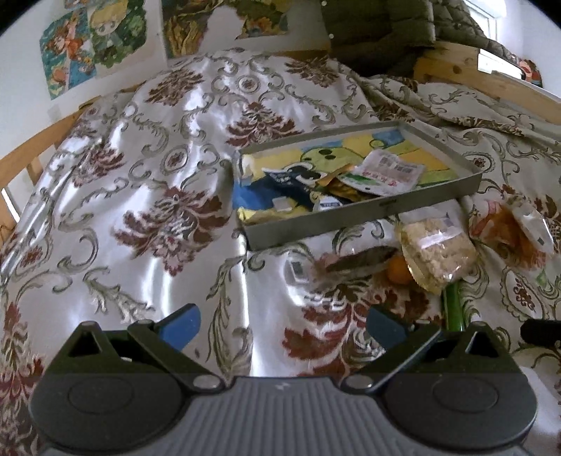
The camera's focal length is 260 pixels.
Operator: Using depth, how far is the spot at (102, 259) from the spot at (186, 46) in m? Round it.
Robot: 1.00
Operator: Tell me the distance from the camera to the spot at (269, 252). Report lengths in m. Round it.
Robot: 0.29
Operator: How far into the scene is the spot at (85, 160), counting from the camera in m? Round it.
Robot: 0.39
Operator: What's the depth to the spot at (102, 259) in m? Round it.
Robot: 0.24
Operator: Which object has the greater depth, the spot at (298, 73) or the spot at (186, 46)?
Robot: spot at (186, 46)
Operator: Estimate the distance between the camera and the spot at (443, 48). Report lengths in m. Round it.
Robot: 0.50
Operator: How far does the spot at (237, 62) lie from the point of view of this shot in m? Round it.
Robot: 0.60
